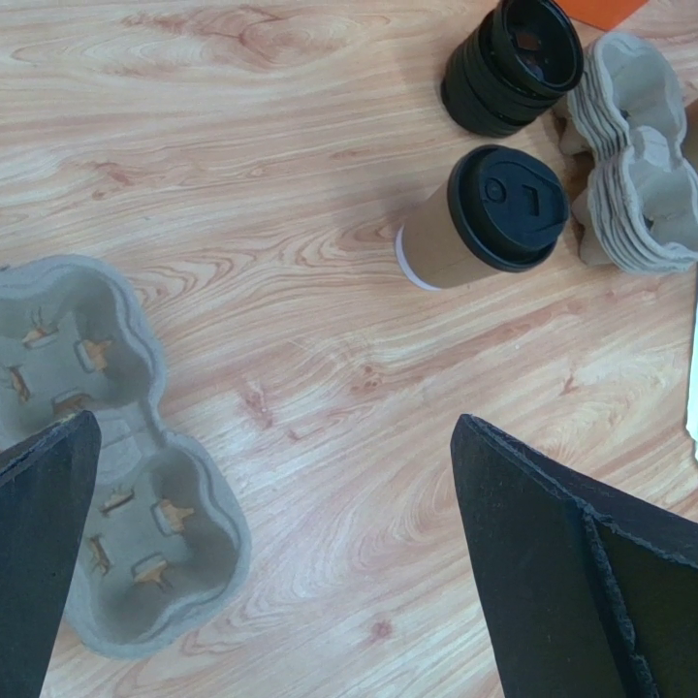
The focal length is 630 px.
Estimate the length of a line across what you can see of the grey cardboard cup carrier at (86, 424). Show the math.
True size ~ 21.2 cm
Edges: (12, 269), (186, 631)
Size in pixels = sqrt((186 - 12)**2 + (631 - 269)**2) = 402 px
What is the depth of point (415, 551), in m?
0.442
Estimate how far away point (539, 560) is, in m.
0.101
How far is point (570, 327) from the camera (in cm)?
54.9
